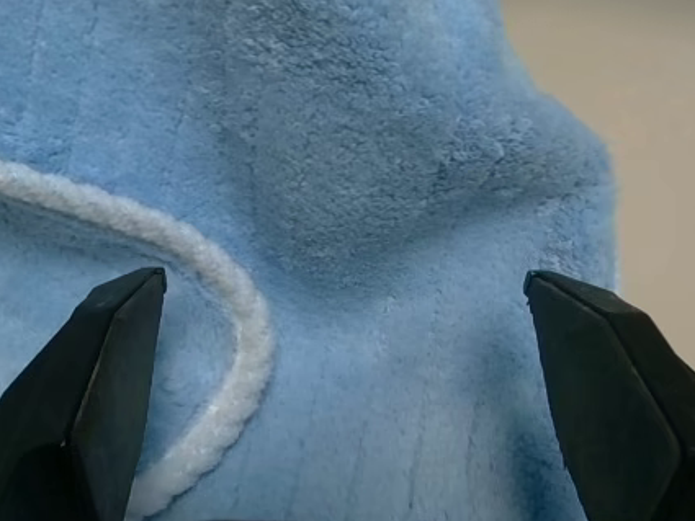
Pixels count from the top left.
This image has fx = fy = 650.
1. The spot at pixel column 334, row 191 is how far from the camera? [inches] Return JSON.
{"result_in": 5.9}
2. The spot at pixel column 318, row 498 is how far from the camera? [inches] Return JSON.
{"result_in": 5.3}
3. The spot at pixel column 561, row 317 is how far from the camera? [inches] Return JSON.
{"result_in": 4.3}
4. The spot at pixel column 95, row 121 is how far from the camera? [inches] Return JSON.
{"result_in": 5.7}
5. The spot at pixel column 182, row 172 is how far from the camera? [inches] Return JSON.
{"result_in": 6.0}
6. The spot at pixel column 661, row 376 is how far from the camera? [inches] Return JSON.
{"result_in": 3.5}
